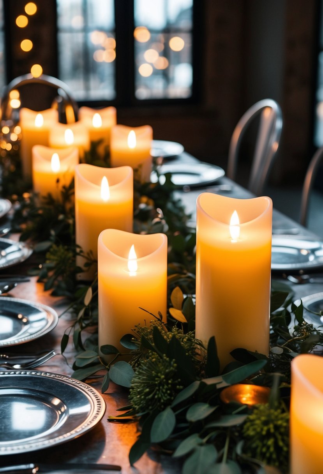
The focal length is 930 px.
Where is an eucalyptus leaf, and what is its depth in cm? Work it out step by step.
Position in the image: (163, 425)
Endpoints: (154, 442), (171, 408)
Size in the image = sqrt((171 - 154)^2 + (442 - 408)^2) = 38 px
Actual size: about 3.5 cm
Depth = focal length * actual size / size in the image = 930 * 3.5 / 38 = 85.7 cm
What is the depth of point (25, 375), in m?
0.994
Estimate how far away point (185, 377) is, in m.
0.913
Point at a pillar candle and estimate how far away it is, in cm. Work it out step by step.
Position in the image: (234, 272)
Endpoints: (231, 198), (231, 359)
Size in the image = 359 - 198 = 161 px
Actual size: about 16.7 cm
Depth = focal length * actual size / size in the image = 930 * 16.7 / 161 = 96.5 cm
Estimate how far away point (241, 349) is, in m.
0.959
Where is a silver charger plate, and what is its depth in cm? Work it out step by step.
Position in the image: (190, 174)
Endpoints: (151, 173), (223, 174)
Size in the image = sqrt((223 - 151)^2 + (174 - 173)^2) = 72 px
Actual size: about 17.5 cm
Depth = focal length * actual size / size in the image = 930 * 17.5 / 72 = 226.0 cm
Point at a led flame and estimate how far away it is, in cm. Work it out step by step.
Position in the image: (234, 226)
Endpoints: (234, 241), (235, 210)
Size in the image = sqrt((235 - 234)^2 + (241 - 210)^2) = 31 px
Actual size: about 3.2 cm
Depth = focal length * actual size / size in the image = 930 * 3.2 / 31 = 96.0 cm
